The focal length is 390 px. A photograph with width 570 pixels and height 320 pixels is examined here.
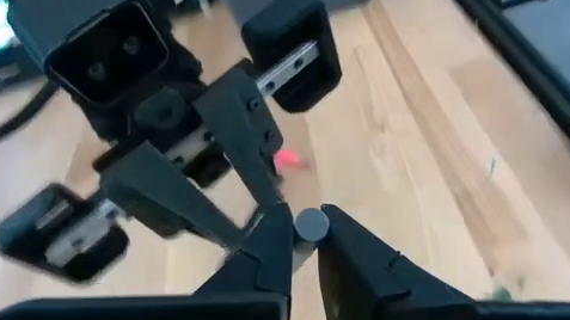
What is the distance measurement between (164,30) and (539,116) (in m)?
0.294

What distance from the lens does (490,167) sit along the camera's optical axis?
0.970ft

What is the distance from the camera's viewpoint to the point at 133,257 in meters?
0.340

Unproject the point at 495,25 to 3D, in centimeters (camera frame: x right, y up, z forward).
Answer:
(20.9, 13.4, 38.6)

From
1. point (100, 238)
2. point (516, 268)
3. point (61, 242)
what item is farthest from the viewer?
point (516, 268)

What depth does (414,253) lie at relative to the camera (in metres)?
0.272

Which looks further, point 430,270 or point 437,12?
point 437,12

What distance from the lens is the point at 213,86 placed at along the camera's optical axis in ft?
0.604

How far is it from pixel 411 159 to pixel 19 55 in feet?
1.982

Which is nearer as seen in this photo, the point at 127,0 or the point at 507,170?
the point at 127,0

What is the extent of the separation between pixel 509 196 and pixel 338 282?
249 mm

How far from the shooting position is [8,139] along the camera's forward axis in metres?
0.525

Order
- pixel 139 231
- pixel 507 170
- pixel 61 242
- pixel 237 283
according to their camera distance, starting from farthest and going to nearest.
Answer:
pixel 139 231 → pixel 507 170 → pixel 61 242 → pixel 237 283

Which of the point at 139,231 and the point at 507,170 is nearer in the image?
the point at 507,170

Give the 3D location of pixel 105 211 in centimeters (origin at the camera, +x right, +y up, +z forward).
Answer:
(-8.8, -2.5, 18.7)

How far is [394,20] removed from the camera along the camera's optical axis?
1.446 ft

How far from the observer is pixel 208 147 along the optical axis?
0.198m

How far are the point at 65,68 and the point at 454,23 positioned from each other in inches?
15.17

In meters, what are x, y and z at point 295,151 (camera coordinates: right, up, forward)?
(0.010, 0.008, 0.361)

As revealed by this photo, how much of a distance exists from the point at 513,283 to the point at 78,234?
0.253m

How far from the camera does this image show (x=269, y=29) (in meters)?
0.190

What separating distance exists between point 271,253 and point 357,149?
0.909ft

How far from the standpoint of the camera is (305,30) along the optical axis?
20.2 cm
